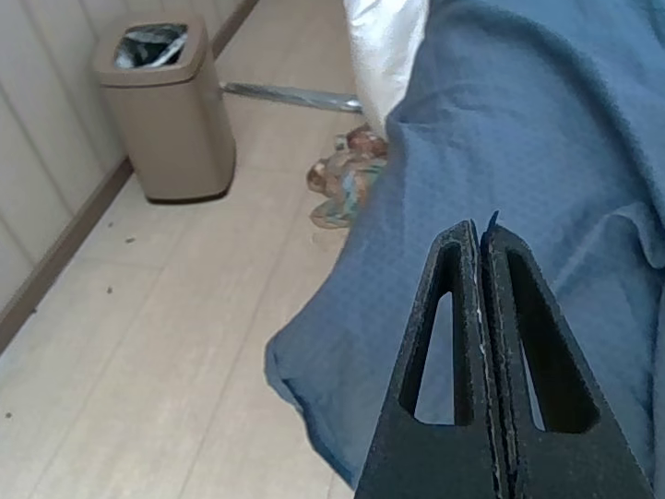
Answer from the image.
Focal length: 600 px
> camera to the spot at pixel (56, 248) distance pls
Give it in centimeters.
111.1 centimeters
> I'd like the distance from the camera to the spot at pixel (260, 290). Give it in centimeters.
106.2 centimeters
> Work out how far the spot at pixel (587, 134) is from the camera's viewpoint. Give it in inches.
14.6 inches
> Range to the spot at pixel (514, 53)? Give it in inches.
17.4 inches
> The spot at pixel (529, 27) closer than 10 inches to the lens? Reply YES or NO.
NO
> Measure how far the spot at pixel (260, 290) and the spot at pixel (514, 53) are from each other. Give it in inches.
27.7 inches
